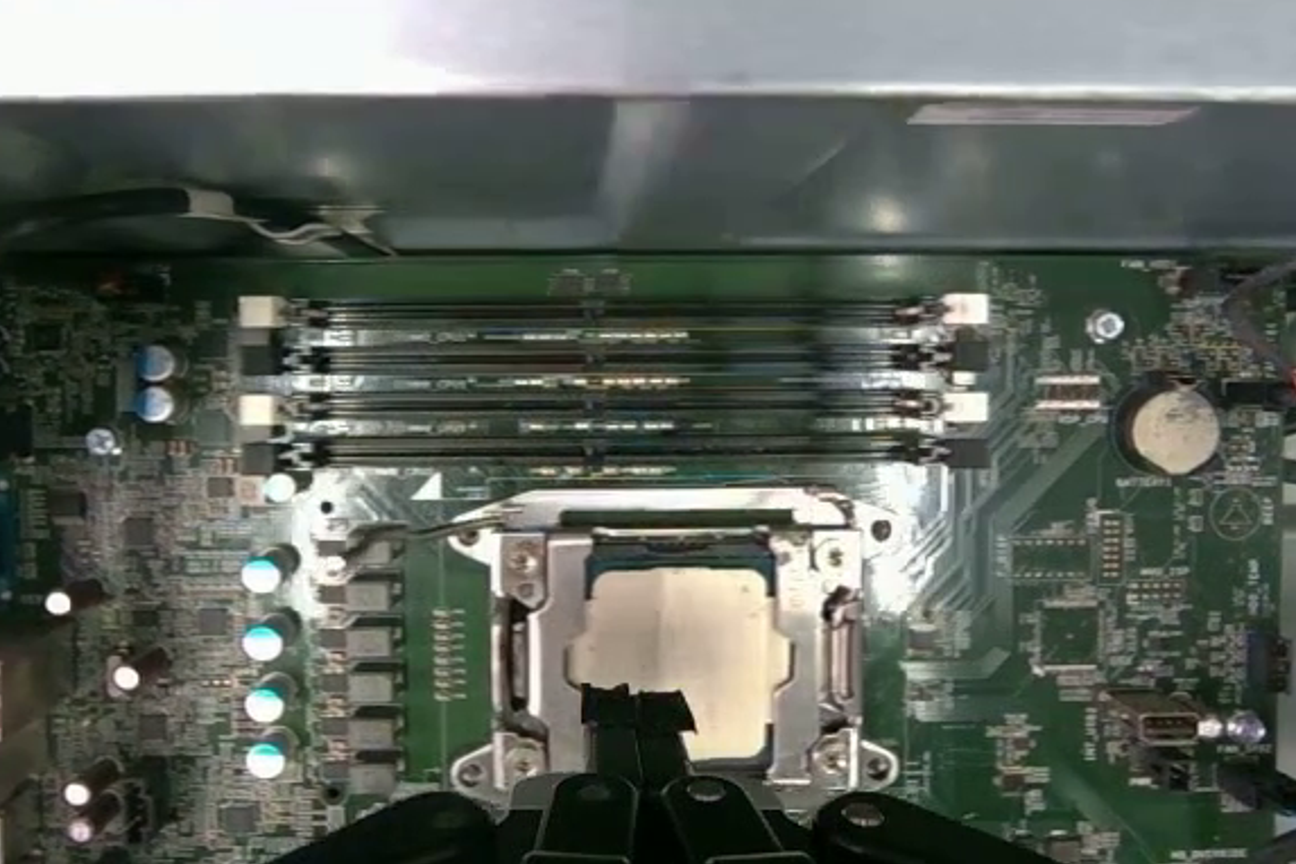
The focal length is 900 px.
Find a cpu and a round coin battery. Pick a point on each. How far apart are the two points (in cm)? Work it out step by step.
Cpu: pixel (700, 659), depth ≈ 20.0 cm
Round coin battery: pixel (1163, 426), depth ≈ 20.3 cm
Difference in the image plane ≈ 11.9 cm
Depth difference = 20.3 − 20.0 = 0.3 cm
Distance = √(difference in the image plane² + depth difference²) = √(11.9² + 0.3²) = 11.9 cm
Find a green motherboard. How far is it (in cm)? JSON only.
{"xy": [1057, 625], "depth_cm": 21.0}
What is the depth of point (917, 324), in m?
0.201
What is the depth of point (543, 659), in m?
0.201
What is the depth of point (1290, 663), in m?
0.207
